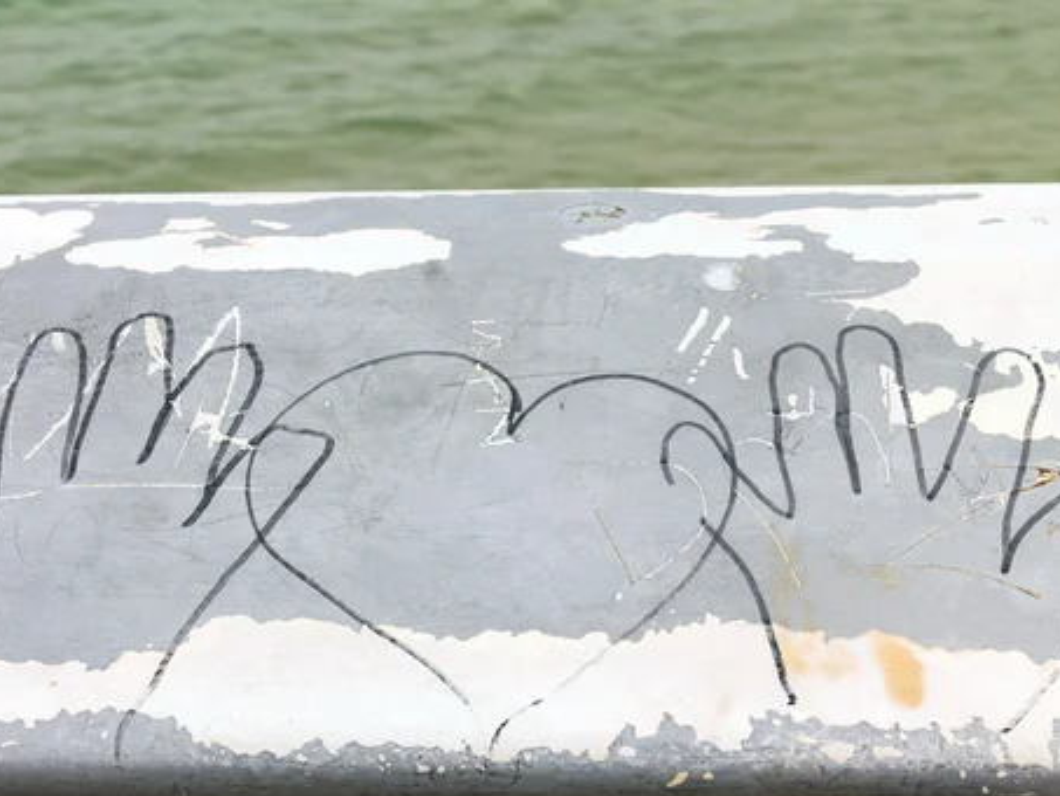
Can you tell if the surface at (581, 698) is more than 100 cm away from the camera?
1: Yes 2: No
2
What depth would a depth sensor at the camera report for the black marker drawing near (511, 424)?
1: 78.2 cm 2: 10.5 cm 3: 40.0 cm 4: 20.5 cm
1
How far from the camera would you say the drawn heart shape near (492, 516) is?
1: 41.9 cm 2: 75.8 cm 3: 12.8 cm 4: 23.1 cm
2
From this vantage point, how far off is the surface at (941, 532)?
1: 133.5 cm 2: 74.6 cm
2
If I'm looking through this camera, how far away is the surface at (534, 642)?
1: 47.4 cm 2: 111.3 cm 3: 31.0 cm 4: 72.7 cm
4
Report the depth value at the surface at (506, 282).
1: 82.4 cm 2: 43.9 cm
1
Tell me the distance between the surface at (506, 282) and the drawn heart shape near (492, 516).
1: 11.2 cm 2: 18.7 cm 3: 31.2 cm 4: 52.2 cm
1
